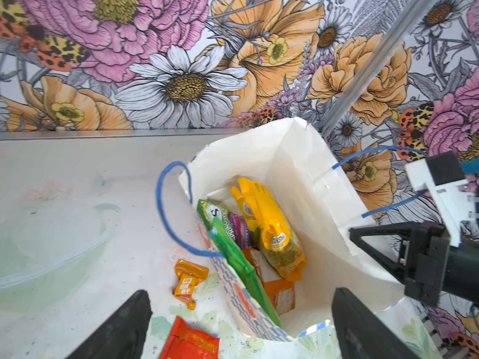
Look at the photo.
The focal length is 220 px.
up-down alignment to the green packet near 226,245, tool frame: down 15.4cm
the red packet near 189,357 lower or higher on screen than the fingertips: lower
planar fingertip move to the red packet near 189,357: left 8.8cm; down 33.3cm
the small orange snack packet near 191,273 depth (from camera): 44.7cm
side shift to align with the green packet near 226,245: left 2.4cm
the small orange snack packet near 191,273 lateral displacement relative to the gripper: left 10.2cm
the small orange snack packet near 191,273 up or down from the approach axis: down
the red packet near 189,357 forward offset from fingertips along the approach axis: 14.3cm
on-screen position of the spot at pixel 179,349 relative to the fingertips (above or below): below
